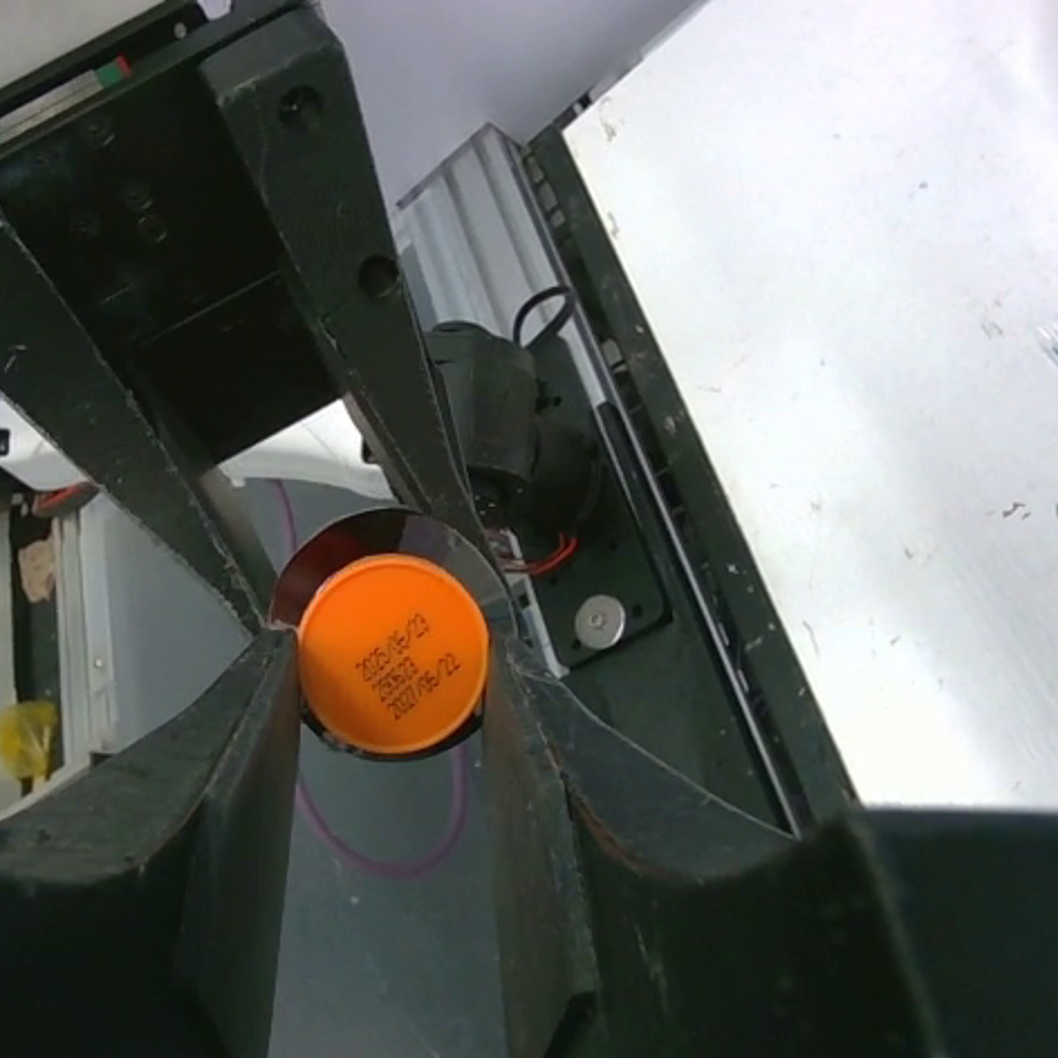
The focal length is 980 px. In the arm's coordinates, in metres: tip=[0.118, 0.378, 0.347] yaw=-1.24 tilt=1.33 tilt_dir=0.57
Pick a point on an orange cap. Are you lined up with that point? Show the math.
Orange cap: pixel (393, 633)
Where the gripper would land if lowered vertically: (390, 655)
Gap right in the image ≈ 0.007 m
Gap up in the image ≈ 0.001 m
Image right, in the arm's axes = (cos(yaw), sin(yaw)) = (cos(-1.24), sin(-1.24)) = (0.325, -0.946)
Image up, in the arm's axes = (-sin(yaw), cos(yaw)) = (0.946, 0.325)
Move = gap right × image right + gap up × image up = 0.007 × (0.325, -0.946) + 0.001 × (0.946, 0.325) = (0.003, -0.006) m
Target = tip + move = (0.118, 0.378) + (0.003, -0.006) = (0.121, 0.372) m
Length of the move = √(0.003² + (-0.006)²) = 0.007 m
Lined up (within 0.02 m)? 0.007 < 0.02, so yes
